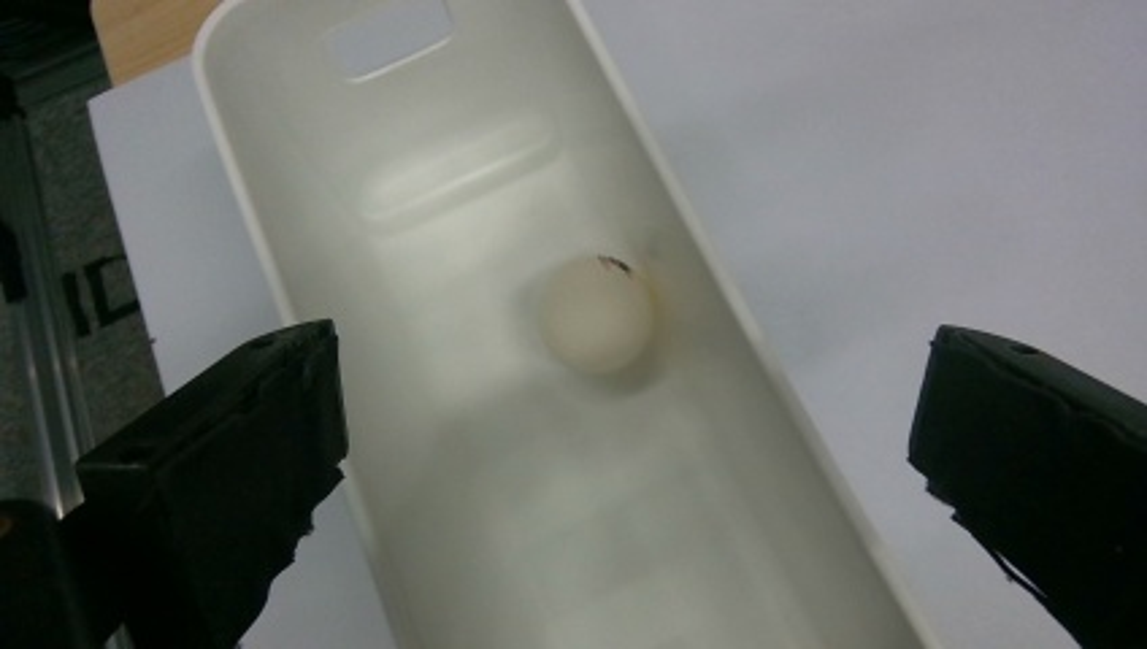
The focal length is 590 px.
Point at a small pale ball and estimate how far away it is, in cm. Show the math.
Location: (599, 315)
Endpoints: (536, 315), (656, 315)
Apparent size = 656 - 536 = 120 px
True size ~ 4.5 cm
Distance from the camera = focal length * true size / apparent size = 590 * 4.5 / 120 = 22.1 cm
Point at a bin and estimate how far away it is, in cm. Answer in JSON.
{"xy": [407, 150], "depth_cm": 23.0}
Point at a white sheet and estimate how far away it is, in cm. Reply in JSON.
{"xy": [918, 174], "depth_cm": 22.7}
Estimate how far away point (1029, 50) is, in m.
0.23
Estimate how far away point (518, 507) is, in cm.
21.0
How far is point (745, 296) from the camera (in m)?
0.22
